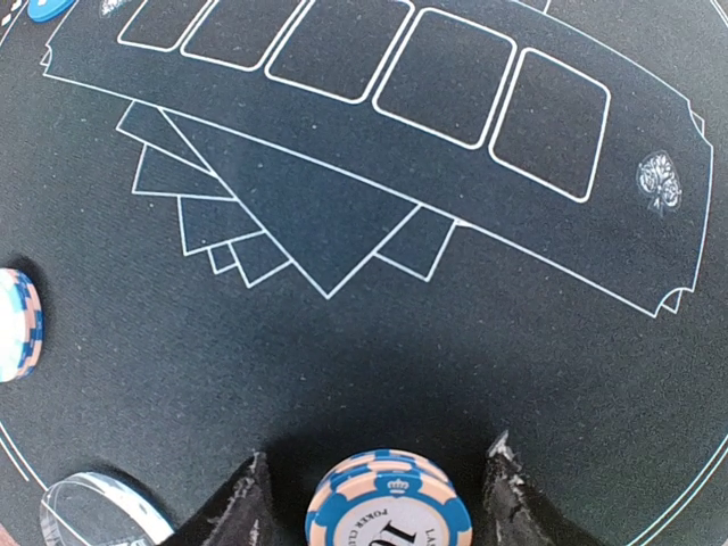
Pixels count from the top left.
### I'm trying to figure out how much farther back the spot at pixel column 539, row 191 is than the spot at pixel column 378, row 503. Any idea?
Looks like 0.021 m.

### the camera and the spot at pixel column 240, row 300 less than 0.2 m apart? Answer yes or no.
Yes

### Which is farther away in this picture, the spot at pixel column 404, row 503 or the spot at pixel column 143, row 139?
The spot at pixel column 143, row 139 is farther.

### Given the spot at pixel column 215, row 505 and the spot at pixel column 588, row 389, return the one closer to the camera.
The spot at pixel column 215, row 505 sits closer.

